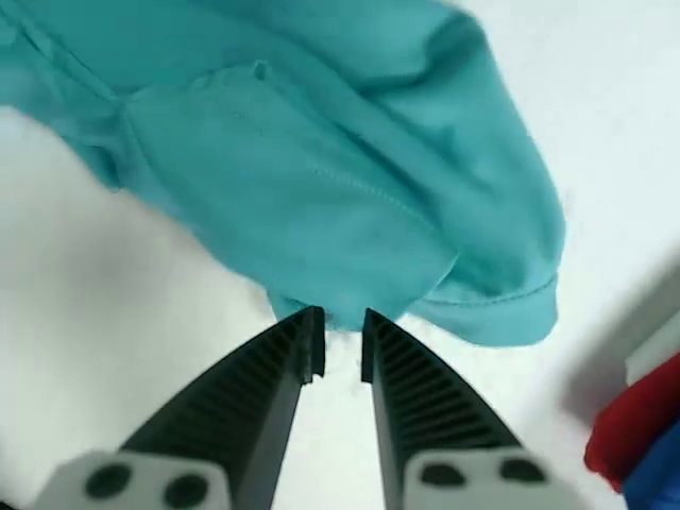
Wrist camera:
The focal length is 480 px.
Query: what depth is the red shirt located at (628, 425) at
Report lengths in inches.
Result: 8.6in
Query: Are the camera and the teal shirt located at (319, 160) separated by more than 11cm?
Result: yes
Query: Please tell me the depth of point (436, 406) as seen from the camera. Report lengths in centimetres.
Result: 9.4cm
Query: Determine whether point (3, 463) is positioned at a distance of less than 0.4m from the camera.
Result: yes
